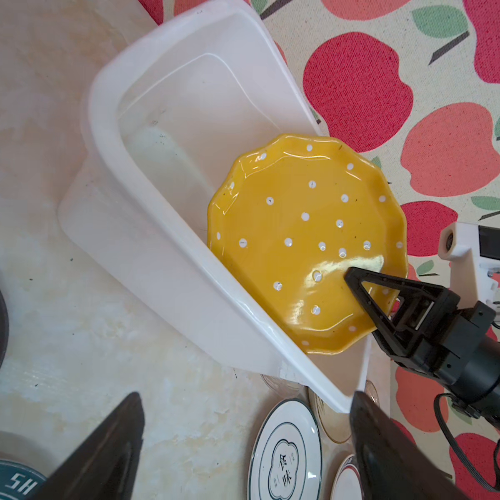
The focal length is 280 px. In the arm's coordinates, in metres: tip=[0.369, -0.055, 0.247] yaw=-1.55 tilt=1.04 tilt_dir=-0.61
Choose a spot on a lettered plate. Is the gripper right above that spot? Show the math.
Lettered plate: at (285, 469)
Where the gripper would land: (56, 367)
Error right in the picture ≈ 0.334 m
Error up in the picture ≈ -0.160 m
Picture right, in the arm's axes = (cos(yaw), sin(yaw)) = (cos(-1.55), sin(-1.55)) = (0.021, -1.000)
Picture up, in the arm's axes = (-sin(yaw), cos(yaw)) = (1.000, 0.021)
Move = error right × picture right + error up × picture up = 0.334 × (0.021, -1.000) + (-0.160) × (1.000, 0.021) = (-0.153, -0.337) m
Target = tip + move = (0.369, -0.055) + (-0.153, -0.337) = (0.216, -0.392) m
Distance to move = √((-0.153)² + (-0.337)²) = 0.370 m
Lined up (within 0.02 m)? 0.370 ≥ 0.02, so no
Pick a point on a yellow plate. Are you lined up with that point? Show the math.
Yellow plate: at (307, 214)
Where the gripper would land: (56, 367)
Error right in the picture ≈ 0.153 m
Error up in the picture ≈ 0.132 m
Picture right, in the arm's axes = (cos(yaw), sin(yaw)) = (cos(-1.55), sin(-1.55)) = (0.021, -1.000)
Picture up, in the arm's axes = (-sin(yaw), cos(yaw)) = (1.000, 0.021)
Move = error right × picture right + error up × picture up = 0.153 × (0.021, -1.000) + 0.132 × (1.000, 0.021) = (0.135, -0.150) m
Target = tip + move = (0.369, -0.055) + (0.135, -0.150) = (0.504, -0.205) m
Distance to move = √(0.135² + (-0.150)²) = 0.202 m
Lined up (within 0.02 m)? 0.202 ≥ 0.02, so no
